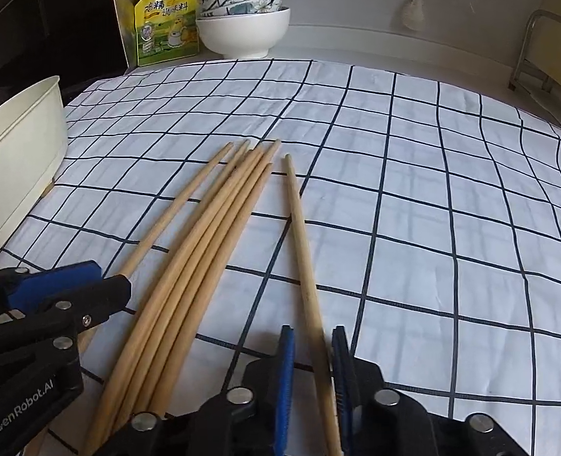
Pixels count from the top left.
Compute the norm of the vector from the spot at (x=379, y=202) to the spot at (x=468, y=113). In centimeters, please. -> 18.1 centimeters
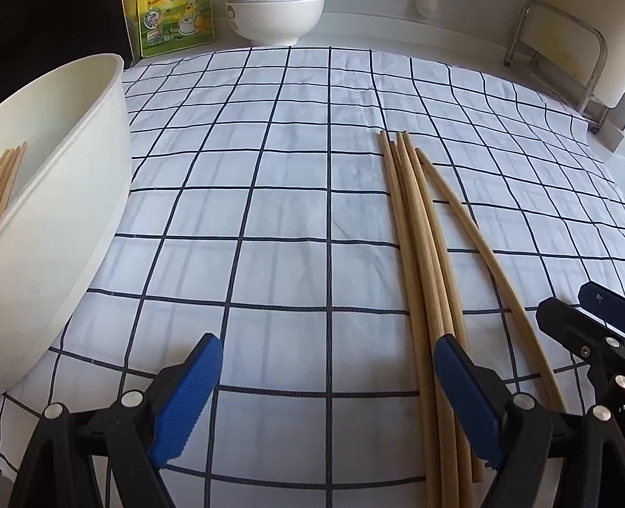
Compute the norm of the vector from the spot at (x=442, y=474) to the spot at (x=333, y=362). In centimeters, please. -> 6.8 centimeters
